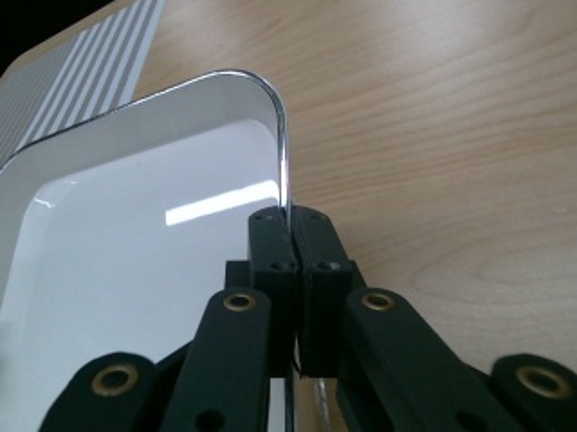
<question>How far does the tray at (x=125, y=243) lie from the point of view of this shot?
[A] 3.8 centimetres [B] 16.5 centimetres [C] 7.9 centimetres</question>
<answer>[B] 16.5 centimetres</answer>
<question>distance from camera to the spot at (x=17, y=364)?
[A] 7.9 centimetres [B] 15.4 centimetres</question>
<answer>[B] 15.4 centimetres</answer>
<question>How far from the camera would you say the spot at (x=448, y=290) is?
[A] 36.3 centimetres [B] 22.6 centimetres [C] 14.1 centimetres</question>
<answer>[C] 14.1 centimetres</answer>
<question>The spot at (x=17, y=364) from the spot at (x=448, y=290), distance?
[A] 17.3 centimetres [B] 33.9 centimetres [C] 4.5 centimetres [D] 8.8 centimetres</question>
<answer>[A] 17.3 centimetres</answer>
